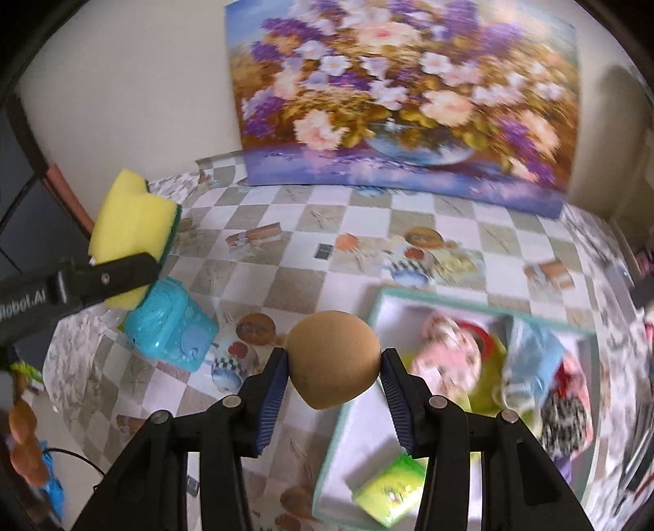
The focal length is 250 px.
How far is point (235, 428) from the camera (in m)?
0.07
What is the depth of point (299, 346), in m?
0.12
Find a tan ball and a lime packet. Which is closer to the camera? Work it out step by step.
Tan ball: at (333, 360), depth: about 11.2 cm
Lime packet: at (388, 494), depth: about 15.1 cm
Comparison: 11.2 < 15.1
Answer: tan ball
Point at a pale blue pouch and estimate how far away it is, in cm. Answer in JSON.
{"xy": [531, 360], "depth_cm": 16.9}
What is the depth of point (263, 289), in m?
0.31
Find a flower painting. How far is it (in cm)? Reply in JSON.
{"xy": [401, 102], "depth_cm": 27.9}
